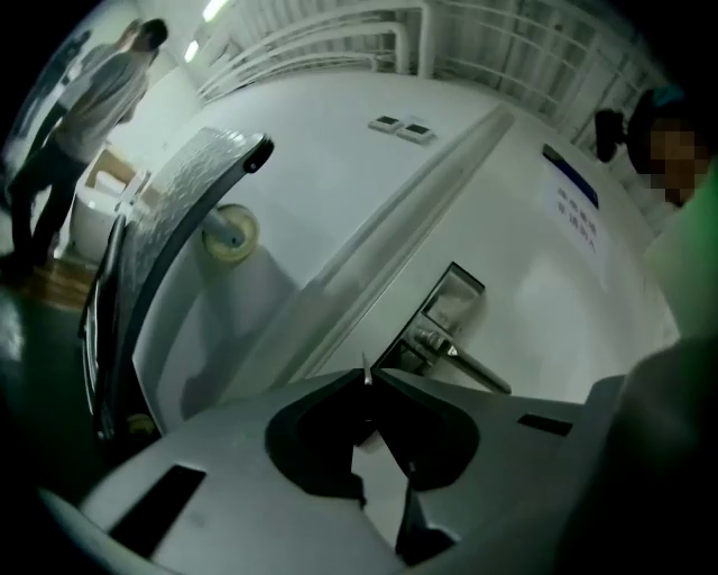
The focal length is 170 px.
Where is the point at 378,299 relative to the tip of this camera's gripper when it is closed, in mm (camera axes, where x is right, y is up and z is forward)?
(18, 34, 148)

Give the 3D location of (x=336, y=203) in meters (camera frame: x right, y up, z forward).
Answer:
(-0.054, 0.176, 0.336)

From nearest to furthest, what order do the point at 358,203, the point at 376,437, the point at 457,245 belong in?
the point at 376,437
the point at 457,245
the point at 358,203

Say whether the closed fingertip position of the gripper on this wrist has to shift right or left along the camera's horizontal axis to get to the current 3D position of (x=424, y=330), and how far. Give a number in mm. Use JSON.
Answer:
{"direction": "right", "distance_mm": 81}

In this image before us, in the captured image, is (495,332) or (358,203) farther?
(358,203)

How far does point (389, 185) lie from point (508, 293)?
304 mm

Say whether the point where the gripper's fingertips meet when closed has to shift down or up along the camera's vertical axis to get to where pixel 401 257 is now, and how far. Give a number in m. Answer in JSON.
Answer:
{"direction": "up", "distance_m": 0.101}

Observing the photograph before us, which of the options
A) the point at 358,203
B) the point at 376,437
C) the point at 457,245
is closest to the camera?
the point at 376,437

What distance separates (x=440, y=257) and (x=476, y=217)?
0.396ft

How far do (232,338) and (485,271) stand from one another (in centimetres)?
50.0

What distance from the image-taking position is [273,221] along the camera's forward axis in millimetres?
355

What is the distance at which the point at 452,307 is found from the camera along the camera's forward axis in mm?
233

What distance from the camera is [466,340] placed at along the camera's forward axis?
0.751 ft

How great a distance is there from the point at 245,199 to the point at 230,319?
333mm

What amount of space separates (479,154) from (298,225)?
0.47 meters

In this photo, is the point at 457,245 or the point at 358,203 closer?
the point at 457,245

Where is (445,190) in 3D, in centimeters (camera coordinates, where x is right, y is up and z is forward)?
(16.9, 19.4, 29.4)

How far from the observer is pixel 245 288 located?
1.069 ft

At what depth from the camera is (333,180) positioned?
0.36 meters

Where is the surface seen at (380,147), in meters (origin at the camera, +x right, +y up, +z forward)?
(0.051, 0.365, 0.370)

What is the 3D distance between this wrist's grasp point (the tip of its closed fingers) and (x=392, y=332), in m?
0.14

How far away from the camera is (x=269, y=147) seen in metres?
0.20

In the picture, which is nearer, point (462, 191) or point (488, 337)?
point (488, 337)

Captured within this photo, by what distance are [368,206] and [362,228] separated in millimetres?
57

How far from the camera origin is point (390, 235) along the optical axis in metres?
0.29

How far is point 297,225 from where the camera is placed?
1.115 ft

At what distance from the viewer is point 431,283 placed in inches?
9.86
